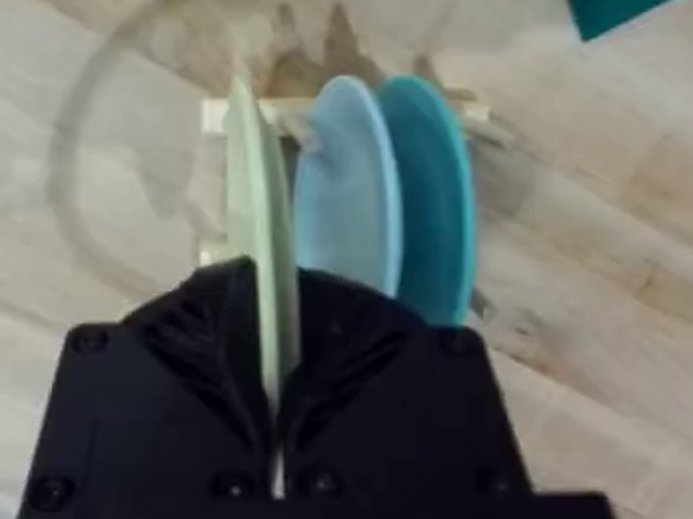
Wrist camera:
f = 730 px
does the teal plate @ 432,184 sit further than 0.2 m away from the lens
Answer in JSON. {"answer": true}
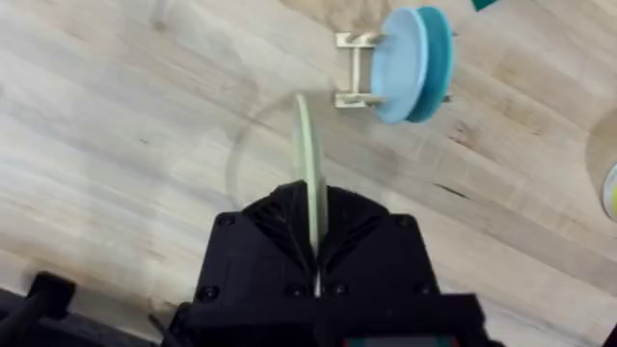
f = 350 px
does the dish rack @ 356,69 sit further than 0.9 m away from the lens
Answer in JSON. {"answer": false}
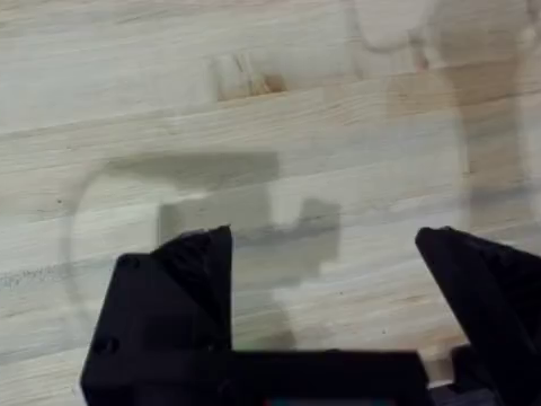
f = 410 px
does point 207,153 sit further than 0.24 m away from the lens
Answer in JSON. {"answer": true}
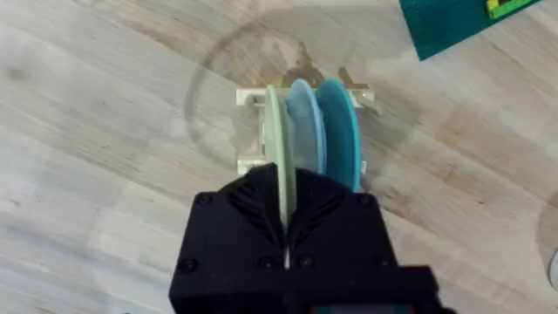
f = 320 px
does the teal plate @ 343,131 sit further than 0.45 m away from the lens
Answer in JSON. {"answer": false}
